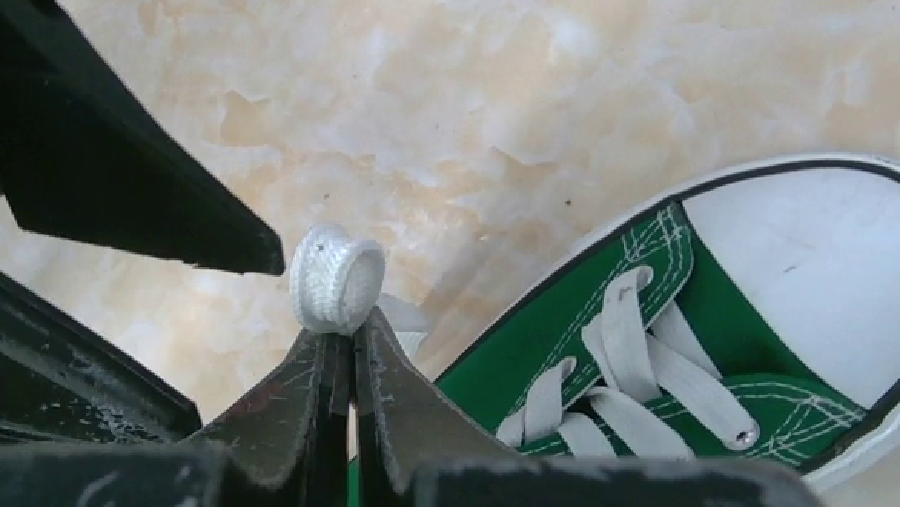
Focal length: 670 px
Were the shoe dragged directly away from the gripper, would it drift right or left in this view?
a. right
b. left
a
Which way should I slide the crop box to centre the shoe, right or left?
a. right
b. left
a
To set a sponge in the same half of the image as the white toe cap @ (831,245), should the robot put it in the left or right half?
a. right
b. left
a
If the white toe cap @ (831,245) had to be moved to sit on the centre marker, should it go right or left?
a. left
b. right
a
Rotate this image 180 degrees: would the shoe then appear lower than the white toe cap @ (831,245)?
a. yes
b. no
b
